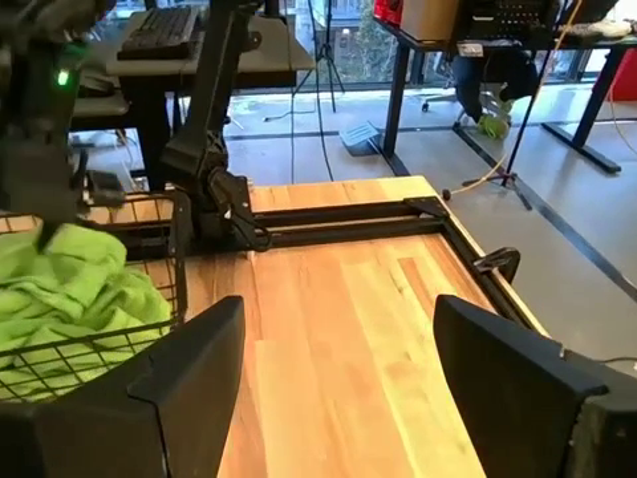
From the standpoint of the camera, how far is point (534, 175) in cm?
269.2

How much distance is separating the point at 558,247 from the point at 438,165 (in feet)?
2.920

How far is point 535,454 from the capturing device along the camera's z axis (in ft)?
0.225

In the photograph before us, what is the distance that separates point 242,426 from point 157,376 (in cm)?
40.2

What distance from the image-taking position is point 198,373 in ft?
0.230

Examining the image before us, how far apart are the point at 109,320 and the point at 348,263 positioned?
12.97 inches

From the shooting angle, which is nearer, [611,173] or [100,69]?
[100,69]

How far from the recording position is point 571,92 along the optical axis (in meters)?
3.859

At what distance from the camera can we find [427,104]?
3.423m

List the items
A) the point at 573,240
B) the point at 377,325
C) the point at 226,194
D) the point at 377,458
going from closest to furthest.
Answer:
1. the point at 377,458
2. the point at 377,325
3. the point at 226,194
4. the point at 573,240

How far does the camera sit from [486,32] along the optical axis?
6.709 feet

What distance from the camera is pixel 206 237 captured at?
0.627m

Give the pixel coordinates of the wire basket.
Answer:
[33,306]

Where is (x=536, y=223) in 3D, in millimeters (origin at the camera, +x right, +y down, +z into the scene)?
(1132, -80, 2259)

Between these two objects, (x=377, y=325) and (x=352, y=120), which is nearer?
(x=377, y=325)

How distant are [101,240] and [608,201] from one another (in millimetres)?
2754

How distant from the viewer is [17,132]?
1.174 ft

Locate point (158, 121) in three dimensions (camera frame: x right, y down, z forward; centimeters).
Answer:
(-35.5, -26.1, 94.0)
